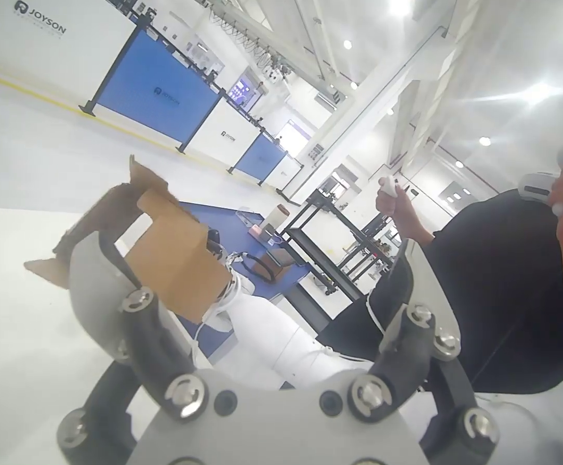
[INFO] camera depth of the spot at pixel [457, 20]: 4.343 metres
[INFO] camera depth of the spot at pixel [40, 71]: 2.139 metres
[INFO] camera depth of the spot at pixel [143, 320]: 0.071 metres
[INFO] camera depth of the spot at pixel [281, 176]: 6.590 metres
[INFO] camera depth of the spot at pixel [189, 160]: 3.947 metres
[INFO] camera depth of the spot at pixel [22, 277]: 0.427 metres
